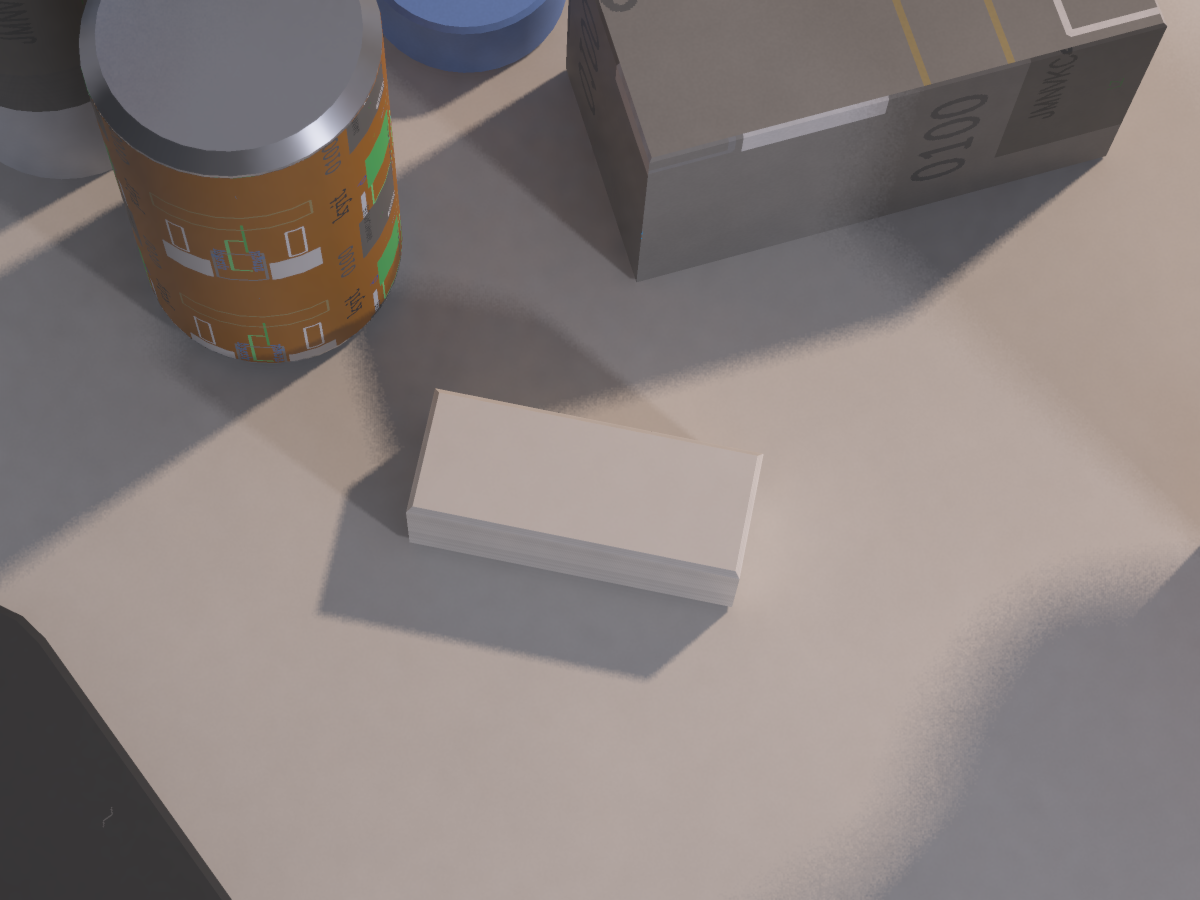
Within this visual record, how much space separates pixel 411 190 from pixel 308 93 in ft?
0.418

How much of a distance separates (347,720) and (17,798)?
81 millimetres

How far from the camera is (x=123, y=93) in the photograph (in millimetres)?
600

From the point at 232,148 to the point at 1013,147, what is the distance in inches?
8.52

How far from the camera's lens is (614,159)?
0.700 meters

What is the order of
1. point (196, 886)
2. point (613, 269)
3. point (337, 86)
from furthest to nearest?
1. point (613, 269)
2. point (196, 886)
3. point (337, 86)

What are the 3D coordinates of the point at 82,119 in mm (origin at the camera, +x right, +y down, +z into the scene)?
(-129, -82, 696)

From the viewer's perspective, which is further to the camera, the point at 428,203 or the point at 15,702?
the point at 428,203

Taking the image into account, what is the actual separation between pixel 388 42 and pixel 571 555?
0.512 ft

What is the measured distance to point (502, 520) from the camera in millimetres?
670

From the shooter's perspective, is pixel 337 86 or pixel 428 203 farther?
pixel 428 203

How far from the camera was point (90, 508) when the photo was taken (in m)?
0.697

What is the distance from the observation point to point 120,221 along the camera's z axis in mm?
722

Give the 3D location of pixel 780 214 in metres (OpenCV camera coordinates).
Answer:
(0.046, -0.060, 0.705)

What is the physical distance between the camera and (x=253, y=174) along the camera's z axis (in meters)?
0.599

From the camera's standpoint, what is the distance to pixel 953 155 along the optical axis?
0.703m

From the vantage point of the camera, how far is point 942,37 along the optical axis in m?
0.663

